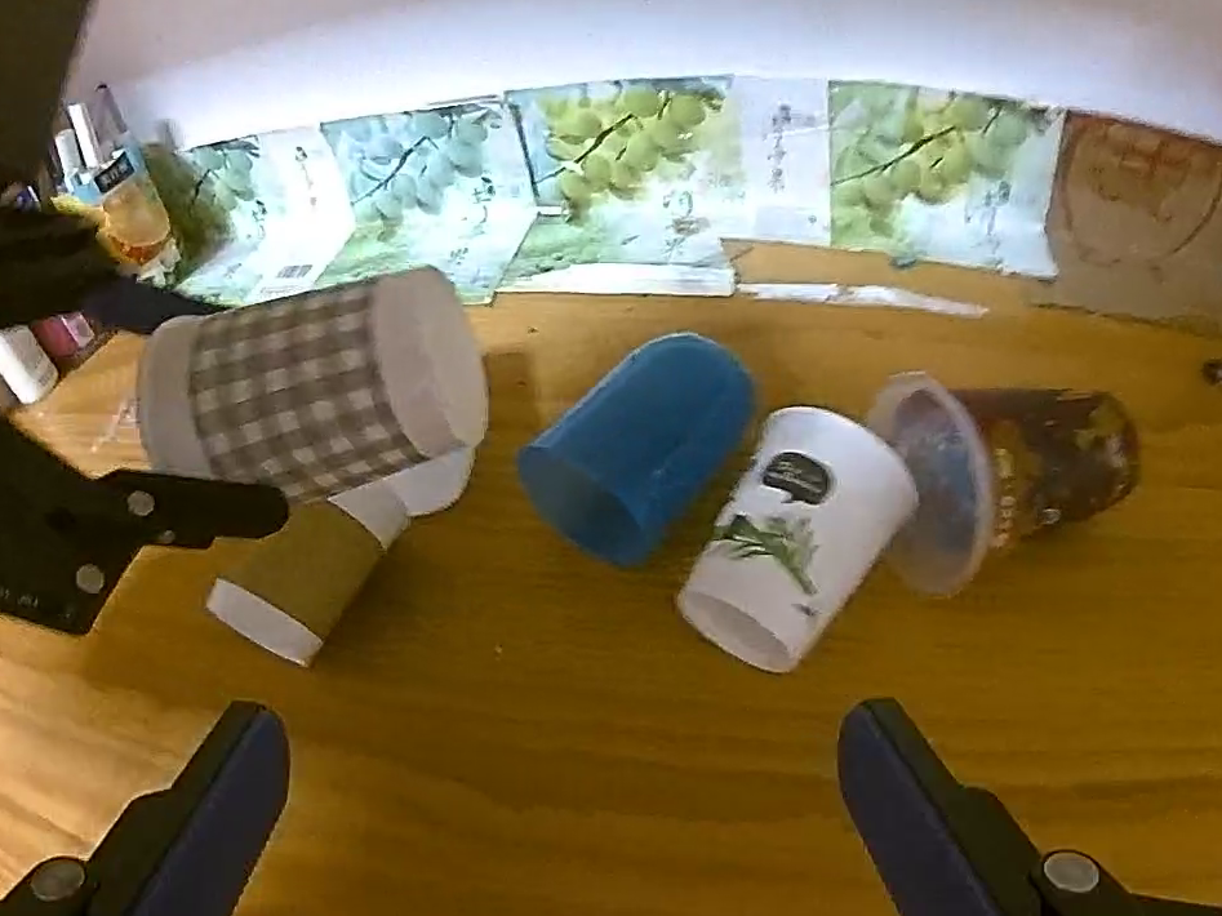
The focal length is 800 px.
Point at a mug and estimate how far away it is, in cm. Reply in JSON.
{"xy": [629, 458], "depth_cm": 32.1}
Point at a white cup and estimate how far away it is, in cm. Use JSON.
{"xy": [822, 498], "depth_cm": 27.9}
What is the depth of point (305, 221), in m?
0.609
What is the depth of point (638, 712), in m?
0.304
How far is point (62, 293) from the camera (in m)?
0.199
